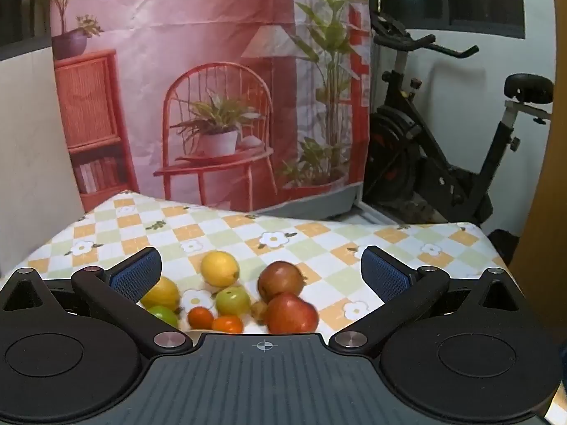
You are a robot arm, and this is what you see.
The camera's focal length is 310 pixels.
Given the round yellow lemon at 218,269 and the large red apple at 290,314, return the one closer to the camera.
Answer: Between the round yellow lemon at 218,269 and the large red apple at 290,314, the one more in the foreground is the large red apple.
Compute the norm of the vector from the large red apple at 290,314 to the round yellow lemon at 218,269. Give it in cm.
Answer: The direct distance between the large red apple at 290,314 and the round yellow lemon at 218,269 works out to 14.6 cm.
Let's figure out how wide the round yellow lemon at 218,269 is. Give it in cm.
Answer: A gripper closing on the round yellow lemon at 218,269 needs an opening of about 6.0 cm.
